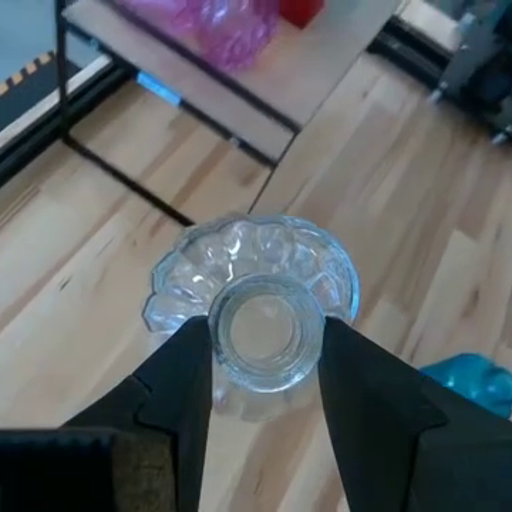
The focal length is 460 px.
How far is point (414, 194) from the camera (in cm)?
55.7
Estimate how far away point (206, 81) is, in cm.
31.6
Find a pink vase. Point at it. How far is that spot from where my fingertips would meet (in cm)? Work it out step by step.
Where the fingertips would meet: at (271, 340), depth ≈ 11.0 cm
Pink vase: at (233, 22), depth ≈ 31.2 cm
Forward = object depth - fingertip depth = 31.2 - 11.0 = 20.2 cm
Right of the fingertips ≈ -0.7 cm
Down from the fingertips ≈ -18.1 cm
Total distance = sqrt(forward^2 + right^2 + down^2) = sqrt(20.2^2 + (-0.7)^2 + (-18.1)^2) = 27.1 cm
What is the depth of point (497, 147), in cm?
63.5
